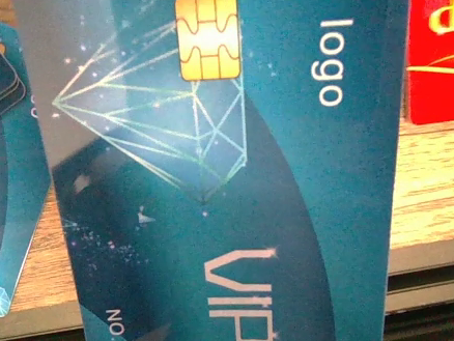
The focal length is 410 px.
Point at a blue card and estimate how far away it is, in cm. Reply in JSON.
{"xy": [226, 196], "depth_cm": 6.5}
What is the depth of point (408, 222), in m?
0.147
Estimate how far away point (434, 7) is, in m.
0.127
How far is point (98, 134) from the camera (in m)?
0.063
